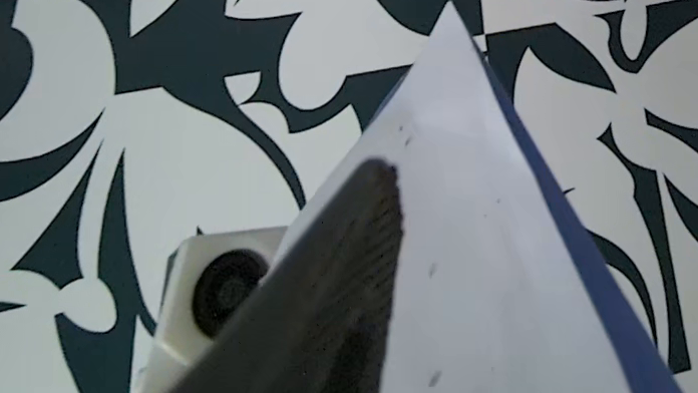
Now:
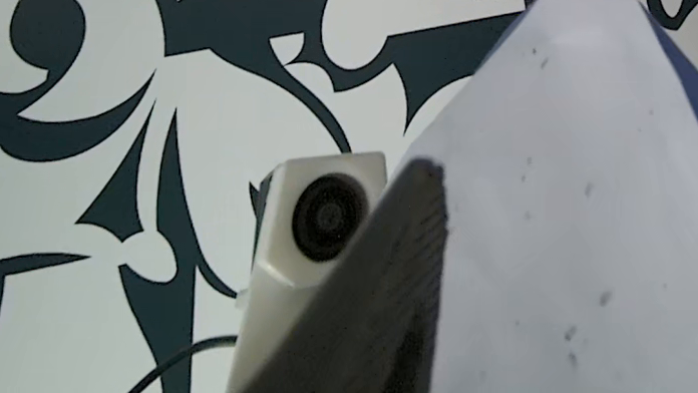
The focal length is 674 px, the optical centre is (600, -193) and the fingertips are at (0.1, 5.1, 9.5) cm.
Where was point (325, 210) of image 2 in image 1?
[228, 285]
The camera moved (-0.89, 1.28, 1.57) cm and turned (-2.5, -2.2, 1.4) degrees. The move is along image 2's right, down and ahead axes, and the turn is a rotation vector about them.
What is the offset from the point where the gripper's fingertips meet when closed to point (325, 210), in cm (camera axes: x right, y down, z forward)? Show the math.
In image 1: (228, 285)
Lens distortion: small, but non-square pixels can throw off triangulation
Depth by eye ≈ 19.9 cm
Right of the camera ≈ -8.1 cm
Down from the camera ≈ 11.1 cm
Offset = (right, down, depth) − fingertips = (-8.1, 11.1, 19.9) − (0.1, 5.1, 9.5) = (-8.2, 6.0, 10.4) cm
Would the fingertips close on that exact spot? no
